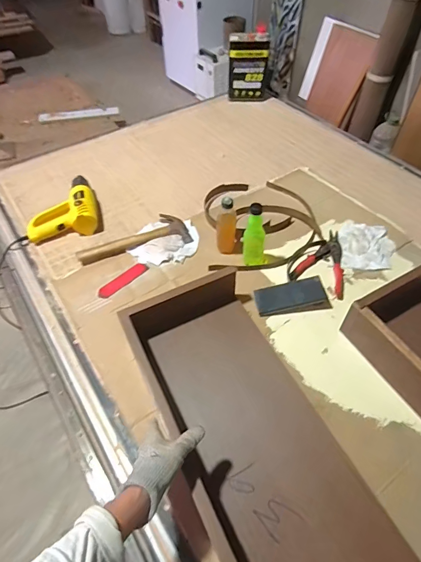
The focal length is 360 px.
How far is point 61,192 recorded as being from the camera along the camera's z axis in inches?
48.87

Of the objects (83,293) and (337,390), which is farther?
(83,293)

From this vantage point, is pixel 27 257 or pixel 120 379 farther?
pixel 27 257

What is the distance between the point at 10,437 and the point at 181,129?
54.12 inches

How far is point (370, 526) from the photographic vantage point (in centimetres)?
59.4

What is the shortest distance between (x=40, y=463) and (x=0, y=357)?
503 millimetres

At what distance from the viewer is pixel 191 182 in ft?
3.999

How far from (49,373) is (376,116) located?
218.5cm

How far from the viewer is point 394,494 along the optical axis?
0.657 m

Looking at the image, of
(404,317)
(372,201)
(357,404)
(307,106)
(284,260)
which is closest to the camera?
(357,404)

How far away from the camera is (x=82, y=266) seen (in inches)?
39.78

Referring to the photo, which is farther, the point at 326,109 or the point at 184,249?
the point at 326,109

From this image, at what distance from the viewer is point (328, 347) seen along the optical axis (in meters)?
0.842

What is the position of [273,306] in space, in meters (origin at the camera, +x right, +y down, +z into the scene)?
(0.156, 0.064, 0.897)

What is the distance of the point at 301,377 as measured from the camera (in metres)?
0.798

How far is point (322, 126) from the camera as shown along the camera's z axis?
145.0cm

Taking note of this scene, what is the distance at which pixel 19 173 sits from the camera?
4.109ft

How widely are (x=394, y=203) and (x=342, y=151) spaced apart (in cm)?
32.1

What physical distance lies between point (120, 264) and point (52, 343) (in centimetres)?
27.1

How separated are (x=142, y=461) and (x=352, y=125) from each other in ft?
7.593

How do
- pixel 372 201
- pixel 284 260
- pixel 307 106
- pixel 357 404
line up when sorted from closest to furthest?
pixel 357 404 → pixel 284 260 → pixel 372 201 → pixel 307 106

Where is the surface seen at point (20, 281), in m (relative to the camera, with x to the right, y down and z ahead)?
(-0.564, 0.002, 1.067)

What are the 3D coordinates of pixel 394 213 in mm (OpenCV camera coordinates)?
(565, -207, 1104)
